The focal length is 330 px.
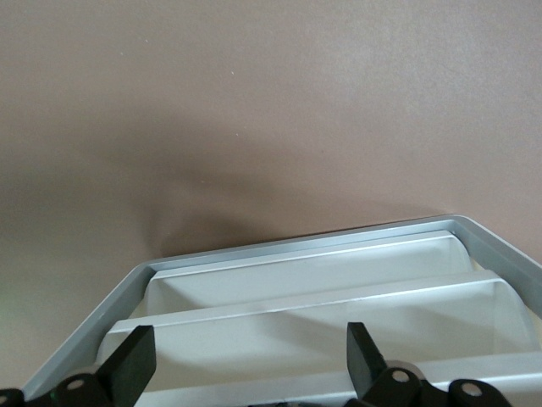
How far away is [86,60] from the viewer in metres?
0.248

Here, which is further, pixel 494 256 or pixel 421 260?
pixel 421 260

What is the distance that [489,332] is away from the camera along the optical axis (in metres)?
0.186

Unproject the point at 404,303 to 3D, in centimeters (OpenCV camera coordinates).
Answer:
(7.5, 5.5, 18.8)

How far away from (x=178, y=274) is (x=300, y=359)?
126 millimetres

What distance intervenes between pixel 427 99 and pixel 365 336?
0.598 feet

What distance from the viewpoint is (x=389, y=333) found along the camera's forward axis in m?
0.192

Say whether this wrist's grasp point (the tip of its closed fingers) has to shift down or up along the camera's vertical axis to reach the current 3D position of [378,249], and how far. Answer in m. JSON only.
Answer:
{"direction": "up", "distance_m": 0.030}

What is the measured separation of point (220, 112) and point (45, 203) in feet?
0.599

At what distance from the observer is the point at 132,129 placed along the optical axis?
263mm

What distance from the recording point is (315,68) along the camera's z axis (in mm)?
236

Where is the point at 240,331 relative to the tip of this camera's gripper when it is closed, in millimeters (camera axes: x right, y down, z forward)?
(-10, 13, 36)

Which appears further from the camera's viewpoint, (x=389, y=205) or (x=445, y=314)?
(x=389, y=205)

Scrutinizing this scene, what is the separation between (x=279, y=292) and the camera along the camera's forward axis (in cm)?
26.1

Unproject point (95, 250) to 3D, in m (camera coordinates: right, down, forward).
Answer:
(-0.166, 0.040, 0.304)

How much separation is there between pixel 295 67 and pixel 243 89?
4.1 cm

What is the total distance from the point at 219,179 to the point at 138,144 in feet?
0.236

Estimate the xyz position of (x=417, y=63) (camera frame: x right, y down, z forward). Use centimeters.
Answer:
(10.1, -10.1, 22.9)

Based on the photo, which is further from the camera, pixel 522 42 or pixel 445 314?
pixel 522 42

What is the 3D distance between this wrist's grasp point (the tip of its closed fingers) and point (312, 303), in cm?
4.6

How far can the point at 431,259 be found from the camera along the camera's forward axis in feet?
0.809

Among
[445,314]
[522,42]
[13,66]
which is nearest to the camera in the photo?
[445,314]

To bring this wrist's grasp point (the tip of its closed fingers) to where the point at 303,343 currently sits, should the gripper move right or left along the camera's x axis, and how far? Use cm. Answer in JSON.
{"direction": "right", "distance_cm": 2.8}

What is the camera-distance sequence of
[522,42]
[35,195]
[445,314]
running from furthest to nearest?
[35,195], [522,42], [445,314]

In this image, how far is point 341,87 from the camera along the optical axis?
0.239m

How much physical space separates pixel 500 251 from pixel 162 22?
0.275m

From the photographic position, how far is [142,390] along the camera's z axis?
0.443 ft
